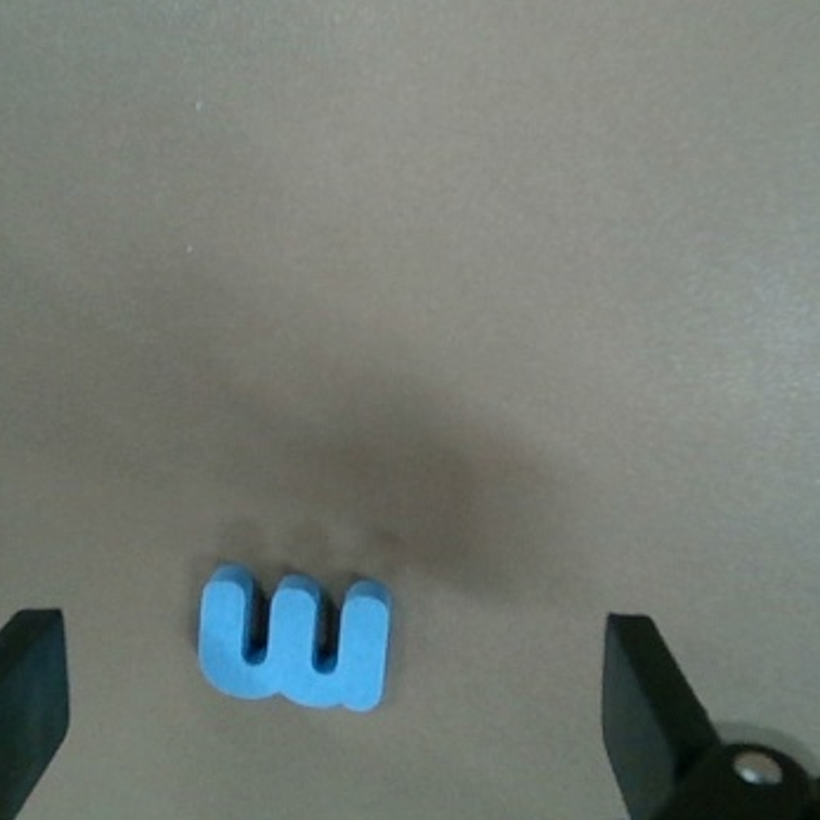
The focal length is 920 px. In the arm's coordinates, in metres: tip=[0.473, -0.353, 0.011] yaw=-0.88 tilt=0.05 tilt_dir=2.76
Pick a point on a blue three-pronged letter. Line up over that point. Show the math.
Blue three-pronged letter: pixel (296, 636)
Going straight down, the gripper lands at: (340, 640)
Offset right in the image ≈ -0.008 m
Offset up in the image ≈ 0.001 m
Image right, in the arm's axes = (cos(yaw), sin(yaw)) = (cos(-0.88), sin(-0.88)) = (0.637, -0.771)
Image up, in the arm's axes = (-sin(yaw), cos(yaw)) = (0.771, 0.637)
Move = offset right * image right + offset up * image up = -0.008 * (0.637, -0.771) + 0.001 * (0.771, 0.637) = (-0.004, 0.007) m
New position = tip + move = (0.473, -0.353) + (-0.004, 0.007) = (0.469, -0.346) m
Distance to move = sqrt((-0.004)^2 + 0.007^2) = 0.008 m
Lined up before the move (within 0.02 m)? 0.008 < 0.02, so yes
